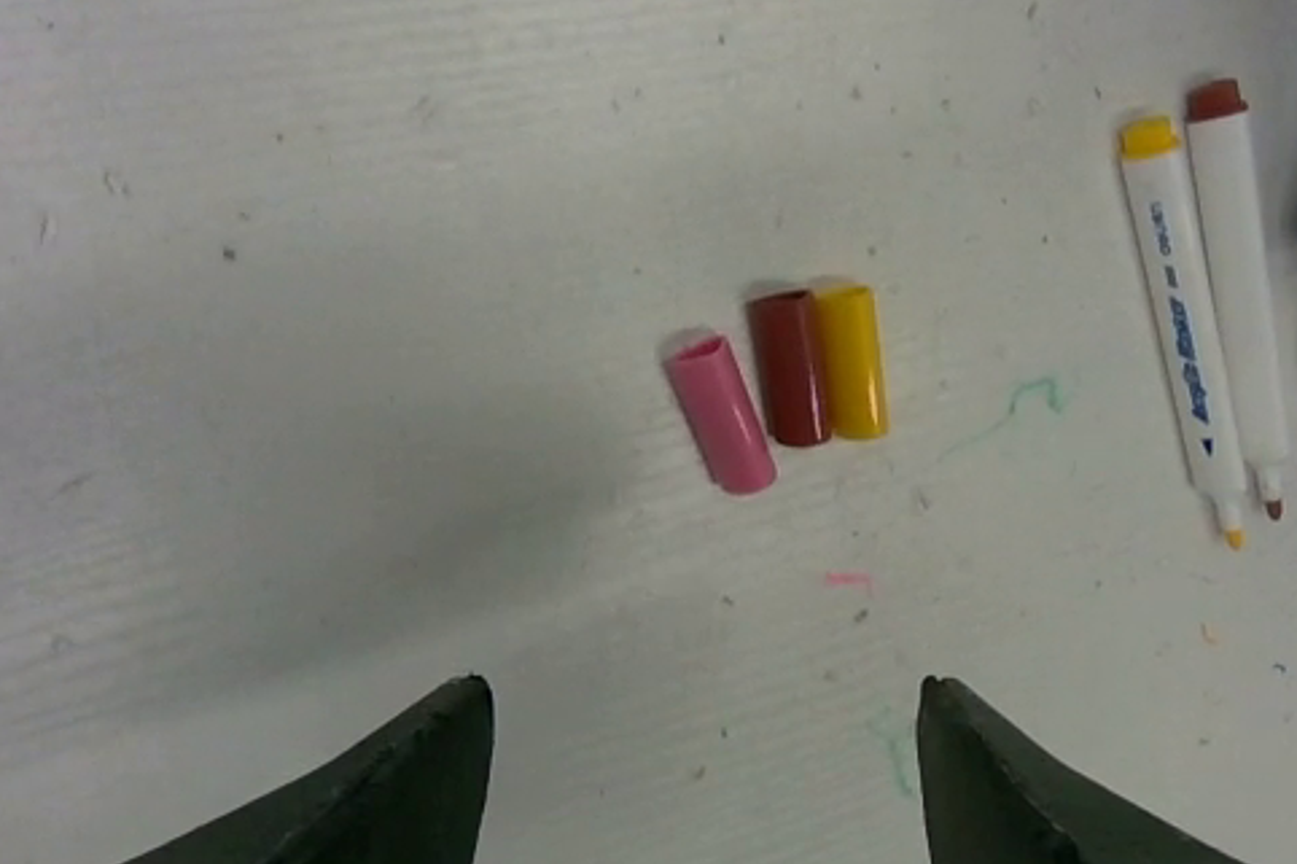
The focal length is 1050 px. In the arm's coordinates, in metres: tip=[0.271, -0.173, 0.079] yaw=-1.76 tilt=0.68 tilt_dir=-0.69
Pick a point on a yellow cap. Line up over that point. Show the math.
Yellow cap: at (1147, 138)
Spot straight below the gripper: (606, 558)
Error right in the image ≈ 0.121 m
Error up in the image ≈ 0.085 m
Image right, in the arm's axes = (cos(yaw), sin(yaw)) = (cos(-1.76), sin(-1.76)) = (-0.188, -0.982)
Image up, in the arm's axes = (-sin(yaw), cos(yaw)) = (0.982, -0.188)
Move = error right × image right + error up × image up = 0.121 × (-0.188, -0.982) + 0.085 × (0.982, -0.188) = (0.061, -0.135) m
Target = tip + move = (0.271, -0.173) + (0.061, -0.135) = (0.332, -0.308) m
Length of the move = √(0.061² + (-0.135)²) = 0.148 m
Already lined up (within 0.02 m)? 0.148 ≥ 0.02, so no
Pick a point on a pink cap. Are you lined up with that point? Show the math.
Pink cap: at (703, 372)
Spot straight below the gripper: (606, 558)
Error right in the image ≈ 0.019 m
Error up in the image ≈ 0.038 m
Image right, in the arm's axes = (cos(yaw), sin(yaw)) = (cos(-1.76), sin(-1.76)) = (-0.188, -0.982)
Image up, in the arm's axes = (-sin(yaw), cos(yaw)) = (0.982, -0.188)
Move = error right × image right + error up × image up = 0.019 × (-0.188, -0.982) + 0.038 × (0.982, -0.188) = (0.034, -0.026) m
Target = tip + move = (0.271, -0.173) + (0.034, -0.026) = (0.305, -0.199) m
Length of the move = √(0.034² + (-0.026)²) = 0.043 m
Lined up (within 0.02 m)? 0.043 ≥ 0.02, so no
